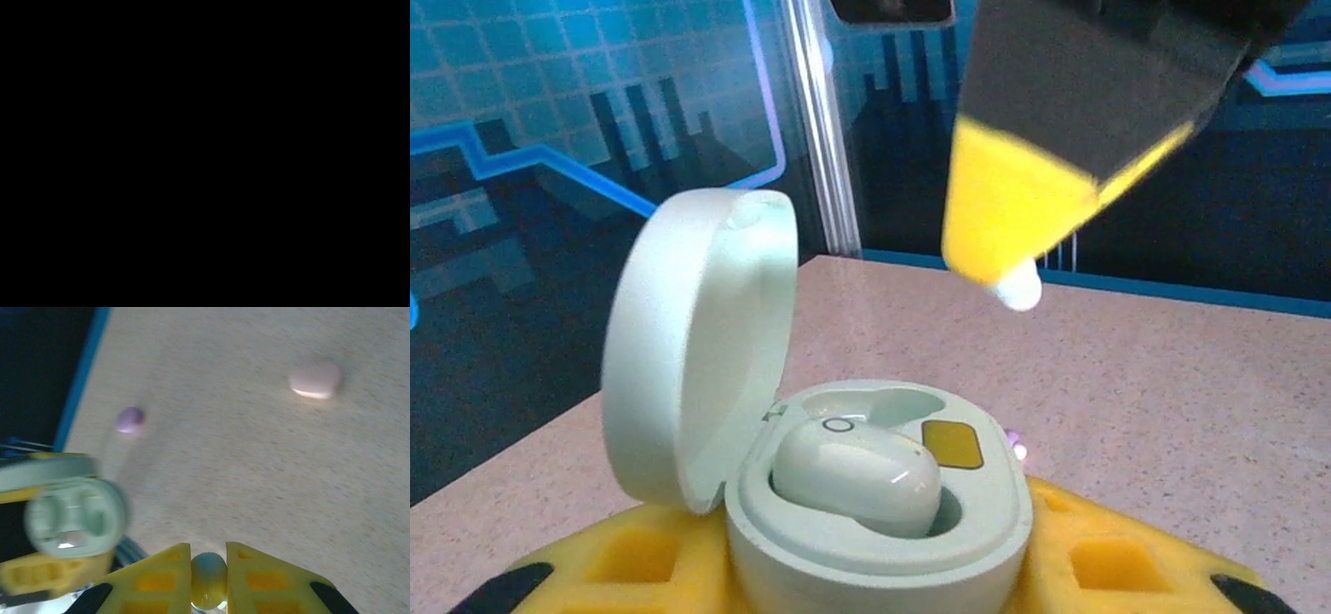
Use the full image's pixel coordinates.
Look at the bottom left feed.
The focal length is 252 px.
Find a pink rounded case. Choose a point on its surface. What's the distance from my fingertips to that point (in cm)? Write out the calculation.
Where the fingertips would meet: at (209, 556), depth ≈ 9.3 cm
Pink rounded case: at (314, 378), depth ≈ 29.9 cm
Forward = object depth - fingertip depth = 29.9 - 9.3 = 20.6 cm
Right of the fingertips ≈ 12.9 cm
Down from the fingertips ≈ -13.6 cm
Distance = √(forward² + right² + down²) = √(20.6² + 12.9² + (-13.6)²) = 27.9 cm
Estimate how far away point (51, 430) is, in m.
0.70
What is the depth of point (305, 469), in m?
0.31
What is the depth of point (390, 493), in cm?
26.3
